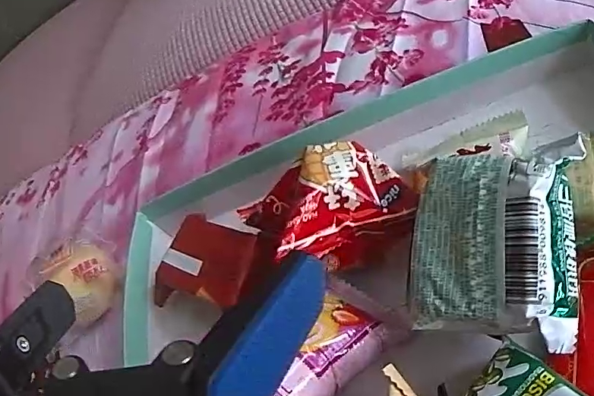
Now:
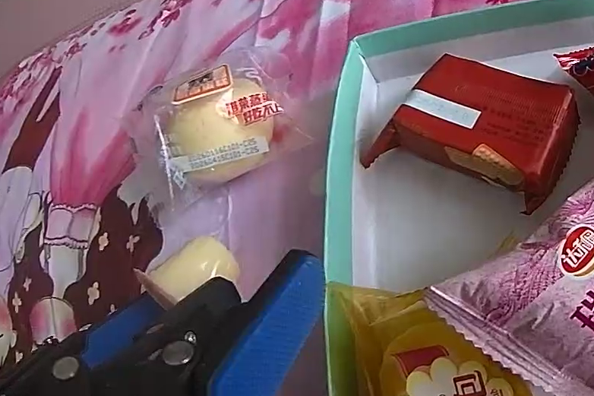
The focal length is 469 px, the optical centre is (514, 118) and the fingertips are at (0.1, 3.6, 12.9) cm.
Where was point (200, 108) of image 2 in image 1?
[60, 272]
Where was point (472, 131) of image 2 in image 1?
[197, 277]
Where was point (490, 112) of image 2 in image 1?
[208, 261]
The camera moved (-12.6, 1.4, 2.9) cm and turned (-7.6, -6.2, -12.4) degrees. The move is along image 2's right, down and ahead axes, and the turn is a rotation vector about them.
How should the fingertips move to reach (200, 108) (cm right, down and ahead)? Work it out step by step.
Same point in image 1: (60, 272)
Lens distortion: too large to triangulate
Depth: about 17.1 cm
Right of the camera: about -13.7 cm
Down from the camera: about -0.4 cm
From the fingertips = (right, down, depth) - fingertips = (-13.7, -0.4, 17.1) - (0.1, 3.6, 12.9) = (-13.8, -4.0, 4.2) cm
Would closing now pinch that exact spot? no
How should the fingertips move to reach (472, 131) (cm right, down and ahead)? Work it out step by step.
Same point in image 1: (197, 277)
Lens distortion: too large to triangulate
Depth: about 17.1 cm
Right of the camera = (x - centre x) * depth / focal length = (472 - 514) * 17.1 / 469 = -1.5 cm
Down from the camera = (y - centre y) * depth / focal length = (131 - 118) * 17.1 / 469 = 0.5 cm
From the fingertips = (right, down, depth) - fingertips = (-1.5, 0.5, 17.1) - (0.1, 3.6, 12.9) = (-1.6, -3.1, 4.2) cm
Would closing now pinch that exact spot? no
